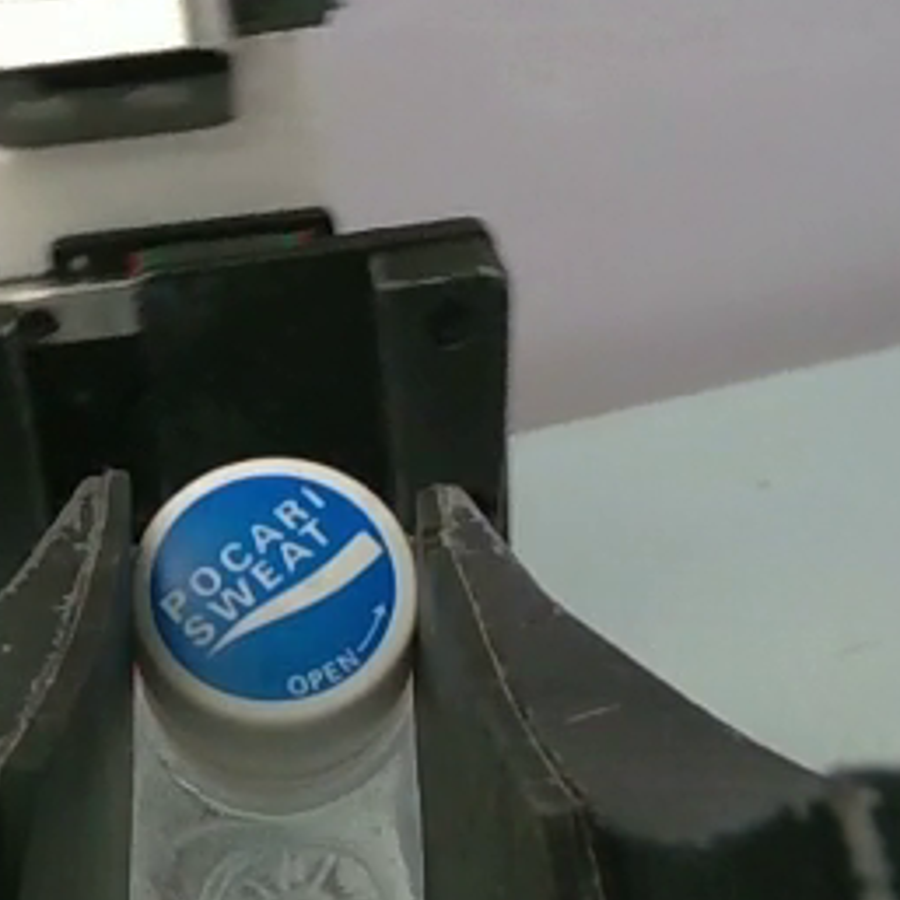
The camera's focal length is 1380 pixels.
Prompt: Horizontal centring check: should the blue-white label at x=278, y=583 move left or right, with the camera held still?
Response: right

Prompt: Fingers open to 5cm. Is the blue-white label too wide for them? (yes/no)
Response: no

